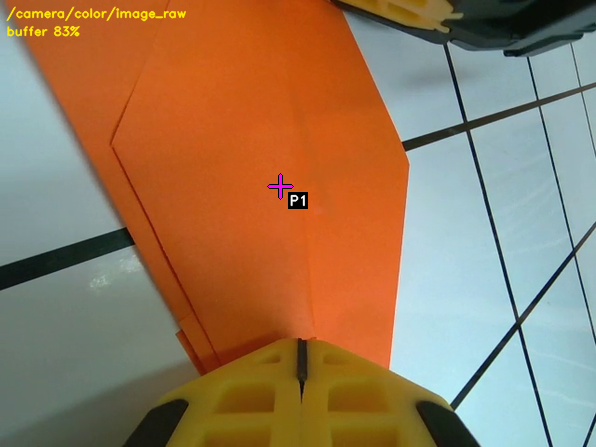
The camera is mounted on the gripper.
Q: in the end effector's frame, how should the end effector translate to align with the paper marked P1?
6 mm to the left, then 37 mm up.
